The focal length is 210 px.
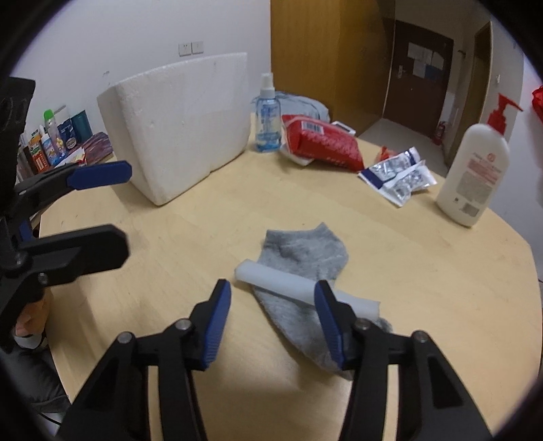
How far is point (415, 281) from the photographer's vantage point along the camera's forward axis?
16.0 cm

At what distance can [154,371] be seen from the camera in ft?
0.362

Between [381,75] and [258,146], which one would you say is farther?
[381,75]

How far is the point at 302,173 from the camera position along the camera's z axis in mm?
273

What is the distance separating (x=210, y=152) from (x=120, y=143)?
4.94 inches

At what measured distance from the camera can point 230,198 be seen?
0.787ft

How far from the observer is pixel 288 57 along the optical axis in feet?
3.978

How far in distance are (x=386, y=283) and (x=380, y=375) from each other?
0.425ft

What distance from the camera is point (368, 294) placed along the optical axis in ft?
0.510

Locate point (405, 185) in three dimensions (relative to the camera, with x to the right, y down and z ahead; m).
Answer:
(0.183, -0.062, 0.239)

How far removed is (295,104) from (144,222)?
1.419m

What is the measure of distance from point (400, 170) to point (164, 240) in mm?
317

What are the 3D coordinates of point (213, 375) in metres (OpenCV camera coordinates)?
(-0.041, 0.100, 0.115)

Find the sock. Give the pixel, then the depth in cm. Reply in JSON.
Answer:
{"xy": [302, 258], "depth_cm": 16.4}

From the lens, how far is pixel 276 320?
13.3cm

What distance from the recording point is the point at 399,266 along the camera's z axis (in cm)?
17.2

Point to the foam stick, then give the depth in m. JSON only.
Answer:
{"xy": [282, 282], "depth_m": 0.144}

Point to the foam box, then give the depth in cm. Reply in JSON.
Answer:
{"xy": [183, 119], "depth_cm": 19.4}

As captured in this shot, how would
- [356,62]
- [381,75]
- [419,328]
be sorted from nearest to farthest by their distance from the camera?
1. [419,328]
2. [356,62]
3. [381,75]

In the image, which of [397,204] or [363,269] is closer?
[363,269]
